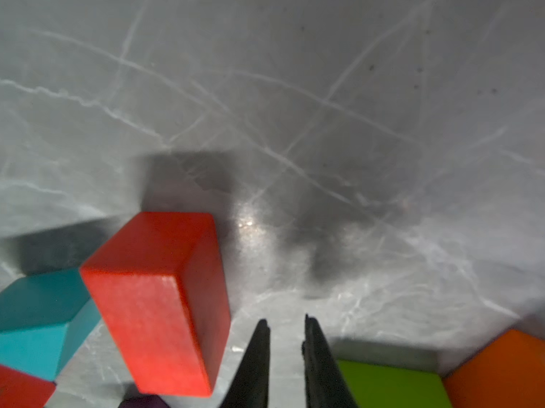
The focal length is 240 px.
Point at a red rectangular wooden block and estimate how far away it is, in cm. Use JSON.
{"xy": [152, 276], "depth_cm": 6.6}
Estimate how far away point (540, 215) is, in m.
0.084
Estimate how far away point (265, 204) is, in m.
0.089
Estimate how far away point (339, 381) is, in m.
0.067
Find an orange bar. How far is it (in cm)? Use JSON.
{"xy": [523, 377], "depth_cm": 9.8}
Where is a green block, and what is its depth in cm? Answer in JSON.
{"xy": [388, 391], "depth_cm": 11.5}
